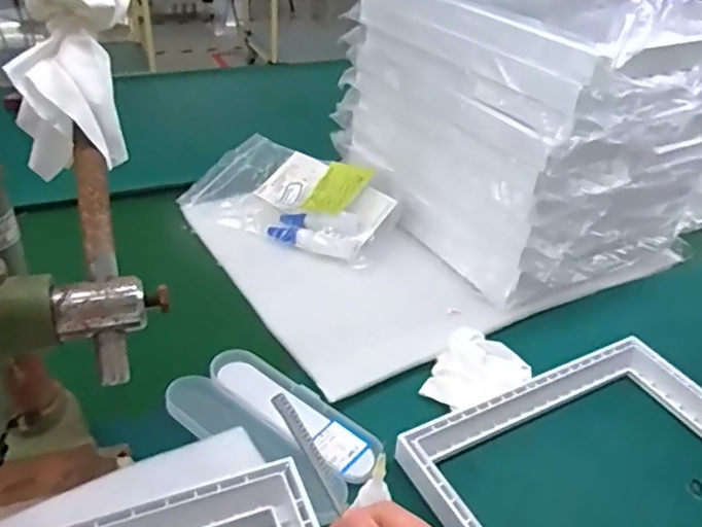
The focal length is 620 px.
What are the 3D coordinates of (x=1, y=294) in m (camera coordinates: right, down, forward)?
(-0.164, 0.015, 0.290)

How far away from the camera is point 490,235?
2.082 feet

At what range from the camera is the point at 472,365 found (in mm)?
554

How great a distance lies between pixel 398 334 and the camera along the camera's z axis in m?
0.71

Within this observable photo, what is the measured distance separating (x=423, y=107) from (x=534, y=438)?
1.193ft

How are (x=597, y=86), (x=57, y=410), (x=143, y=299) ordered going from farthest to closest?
(x=597, y=86) → (x=57, y=410) → (x=143, y=299)

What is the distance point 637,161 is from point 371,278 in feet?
0.99

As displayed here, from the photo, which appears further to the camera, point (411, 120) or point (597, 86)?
point (411, 120)

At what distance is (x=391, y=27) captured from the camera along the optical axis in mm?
690

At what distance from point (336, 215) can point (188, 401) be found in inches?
11.59

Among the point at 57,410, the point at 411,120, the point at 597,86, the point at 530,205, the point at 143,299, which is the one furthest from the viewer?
the point at 411,120

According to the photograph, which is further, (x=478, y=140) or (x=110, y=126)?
(x=478, y=140)

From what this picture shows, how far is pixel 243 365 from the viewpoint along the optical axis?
1.816ft

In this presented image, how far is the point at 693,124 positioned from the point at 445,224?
0.897ft

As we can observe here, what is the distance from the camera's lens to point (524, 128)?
0.56 metres

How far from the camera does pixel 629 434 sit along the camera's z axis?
1.783 ft

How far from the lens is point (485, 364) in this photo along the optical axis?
555 mm

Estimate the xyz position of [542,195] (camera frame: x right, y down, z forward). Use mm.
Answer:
(177, -63, 569)

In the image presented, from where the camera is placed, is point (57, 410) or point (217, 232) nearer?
point (57, 410)

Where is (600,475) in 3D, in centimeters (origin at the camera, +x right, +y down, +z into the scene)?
(21.8, 18.4, 53.9)

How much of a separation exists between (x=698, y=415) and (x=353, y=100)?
52.1 cm

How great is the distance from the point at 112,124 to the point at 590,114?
38.1cm

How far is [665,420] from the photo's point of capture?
54.7 centimetres
